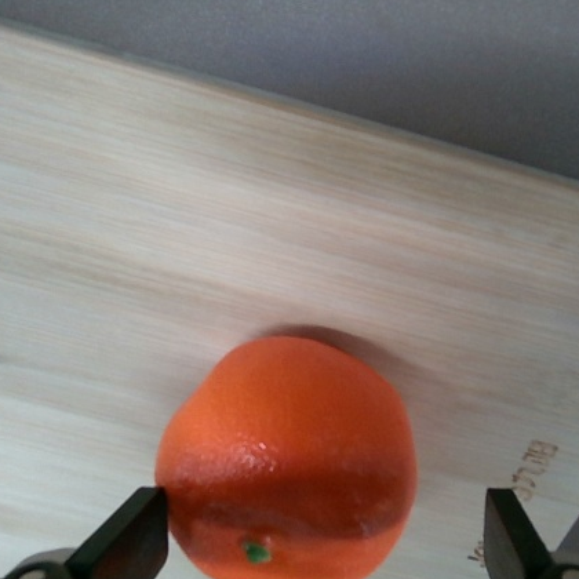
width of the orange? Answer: 2.8 inches.
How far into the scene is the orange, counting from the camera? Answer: 5.2 inches.
